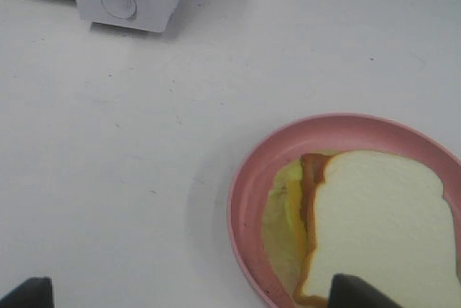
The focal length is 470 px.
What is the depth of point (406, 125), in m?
0.453
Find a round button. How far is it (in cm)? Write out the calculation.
Location: (118, 2)
Opposite edges: (102, 3), (135, 3)
Size in the image = 135 - 102 = 33 px
Actual size ≈ 3.4 cm
Distance from the camera = focal length × actual size / size in the image = 470 × 3.4 / 33 = 48.4 cm
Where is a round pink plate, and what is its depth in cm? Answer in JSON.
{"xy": [327, 132], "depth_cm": 42.6}
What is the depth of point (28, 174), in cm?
42.2
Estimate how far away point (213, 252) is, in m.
0.384
